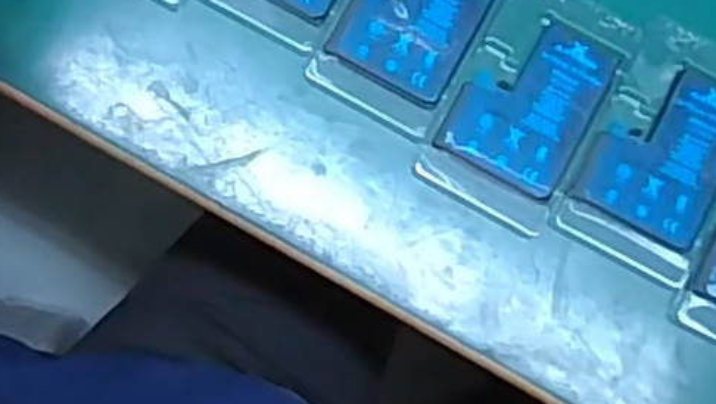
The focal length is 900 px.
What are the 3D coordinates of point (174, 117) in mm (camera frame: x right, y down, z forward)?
(-99, -46, 474)

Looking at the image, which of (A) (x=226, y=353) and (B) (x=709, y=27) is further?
(A) (x=226, y=353)

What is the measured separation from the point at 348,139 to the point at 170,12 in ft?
0.392

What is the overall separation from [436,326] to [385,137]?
101mm

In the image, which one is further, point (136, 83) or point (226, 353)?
point (226, 353)

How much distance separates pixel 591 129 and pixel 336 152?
0.440 feet

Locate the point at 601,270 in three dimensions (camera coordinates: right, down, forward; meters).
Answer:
(0.124, 0.034, 0.491)

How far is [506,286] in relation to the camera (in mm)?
486

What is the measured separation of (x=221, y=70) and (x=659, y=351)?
0.879 feet

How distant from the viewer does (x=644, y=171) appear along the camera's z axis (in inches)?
19.41

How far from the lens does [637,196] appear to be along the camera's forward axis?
491mm

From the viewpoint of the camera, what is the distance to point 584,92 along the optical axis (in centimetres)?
49.4

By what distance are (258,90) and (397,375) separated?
28.9 cm

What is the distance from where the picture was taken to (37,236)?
116.0 cm

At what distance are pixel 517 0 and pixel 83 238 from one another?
858 millimetres

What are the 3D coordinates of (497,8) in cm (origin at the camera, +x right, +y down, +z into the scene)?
(7.4, -10.5, 49.2)

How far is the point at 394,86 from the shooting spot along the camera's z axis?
0.487 m

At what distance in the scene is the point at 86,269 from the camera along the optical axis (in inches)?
46.91

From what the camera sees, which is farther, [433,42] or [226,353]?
[226,353]

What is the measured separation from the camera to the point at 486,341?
1.582 feet

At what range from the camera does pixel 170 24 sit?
0.479m
